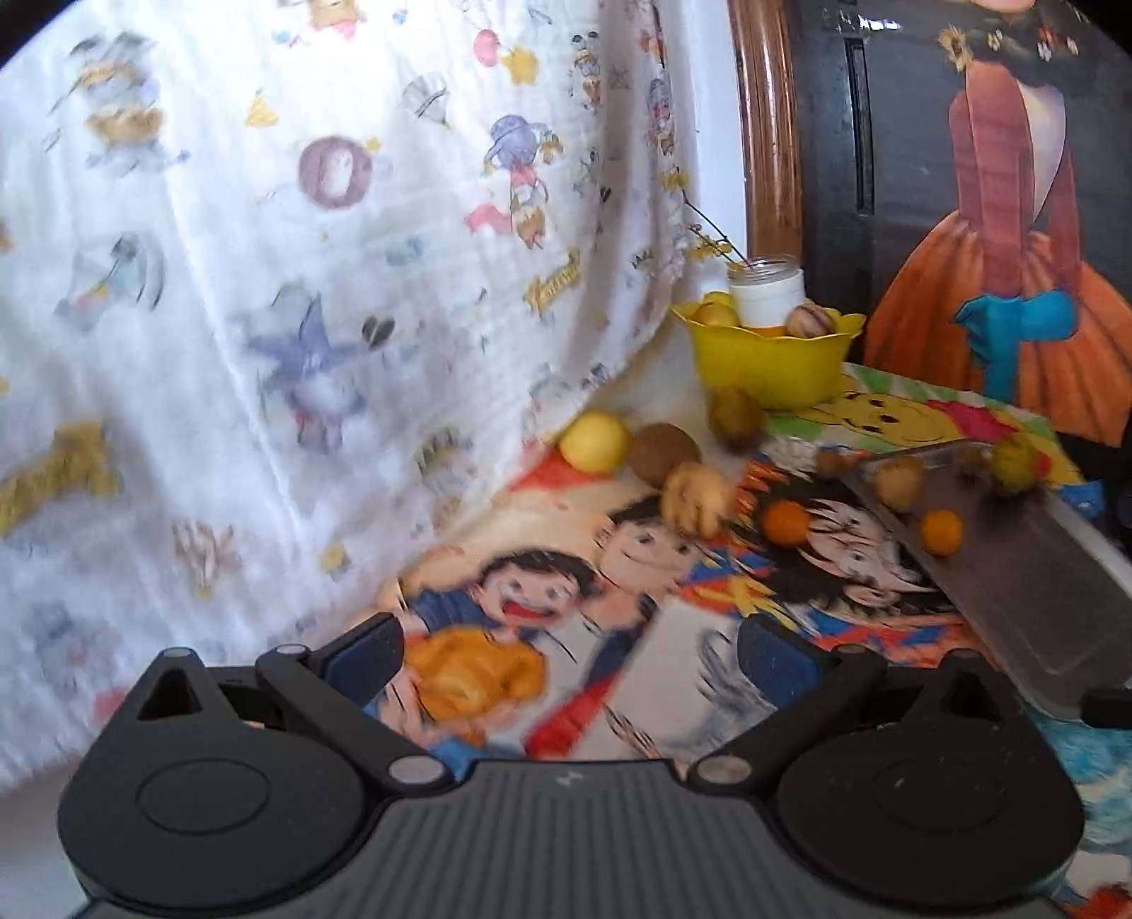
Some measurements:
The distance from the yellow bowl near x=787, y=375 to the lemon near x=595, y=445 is 21.8 cm.
